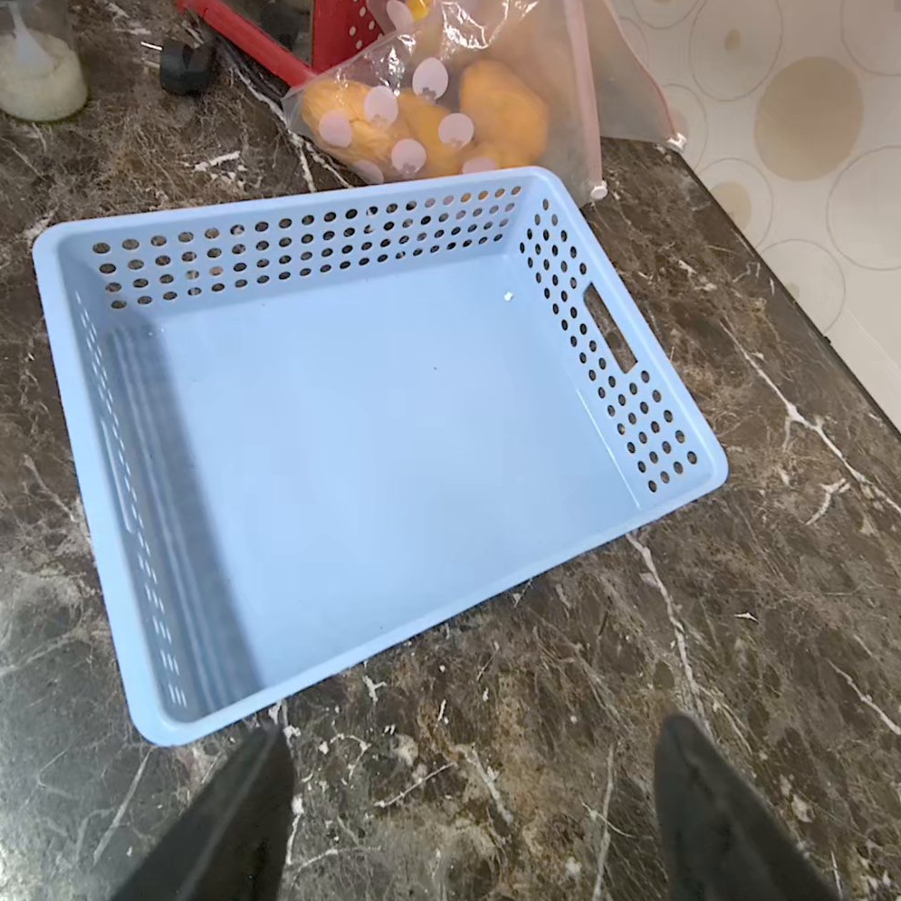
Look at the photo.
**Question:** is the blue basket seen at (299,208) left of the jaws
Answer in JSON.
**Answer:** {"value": true}

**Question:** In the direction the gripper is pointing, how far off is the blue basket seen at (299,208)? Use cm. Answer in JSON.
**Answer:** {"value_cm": 32.5}

